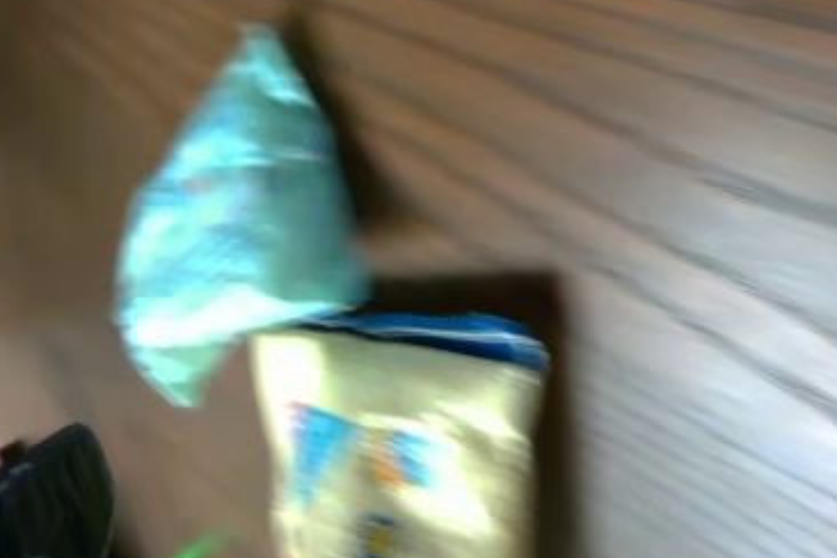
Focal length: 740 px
left shift needed to align gripper with the long crinkled pouch @ (241, 264)?
=> yep
What's the along-axis gap between the gripper tips and the long crinkled pouch @ (241, 264) in inches? Roughly is fine. Digits only.
=> 4
